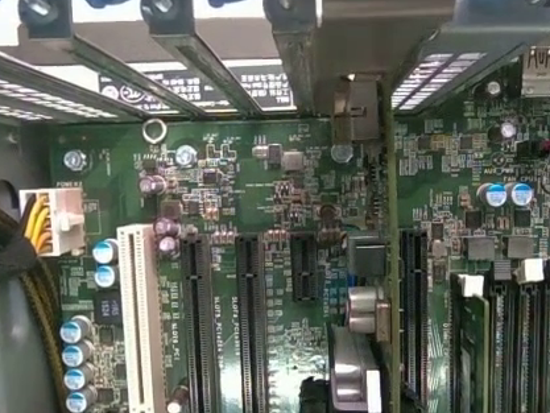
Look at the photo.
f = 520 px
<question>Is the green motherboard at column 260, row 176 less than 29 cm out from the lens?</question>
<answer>Yes</answer>
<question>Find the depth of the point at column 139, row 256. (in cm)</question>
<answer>19.0 cm</answer>
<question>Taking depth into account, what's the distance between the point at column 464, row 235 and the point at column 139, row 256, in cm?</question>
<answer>12.1 cm</answer>
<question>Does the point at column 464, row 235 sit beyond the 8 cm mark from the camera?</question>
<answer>Yes</answer>
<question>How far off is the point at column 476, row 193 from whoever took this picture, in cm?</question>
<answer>19.1 cm</answer>
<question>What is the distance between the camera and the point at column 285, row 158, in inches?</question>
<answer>7.7 in</answer>
